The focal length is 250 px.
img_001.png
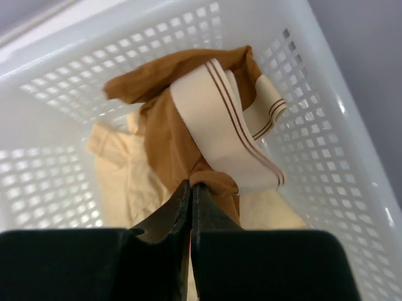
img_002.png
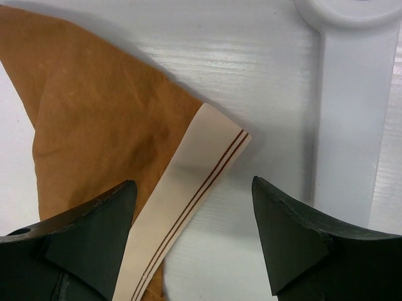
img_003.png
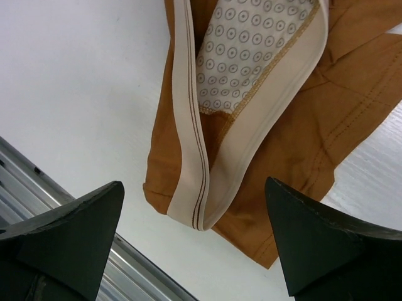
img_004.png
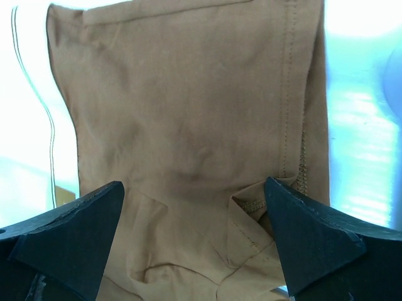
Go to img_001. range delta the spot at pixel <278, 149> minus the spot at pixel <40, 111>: 47 mm
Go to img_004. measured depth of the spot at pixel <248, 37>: 138 mm
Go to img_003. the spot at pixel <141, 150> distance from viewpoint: 226 mm
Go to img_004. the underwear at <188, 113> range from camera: 161 mm
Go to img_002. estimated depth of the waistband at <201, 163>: 168 mm
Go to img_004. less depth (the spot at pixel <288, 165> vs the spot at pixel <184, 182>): The spot at pixel <288, 165>
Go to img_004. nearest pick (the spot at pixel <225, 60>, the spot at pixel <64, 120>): The spot at pixel <225, 60>
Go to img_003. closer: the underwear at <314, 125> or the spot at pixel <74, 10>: The underwear at <314, 125>
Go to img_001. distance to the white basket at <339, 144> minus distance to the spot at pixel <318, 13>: -73 mm
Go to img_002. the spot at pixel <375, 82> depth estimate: 115 mm
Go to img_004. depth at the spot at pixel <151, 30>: 157 mm
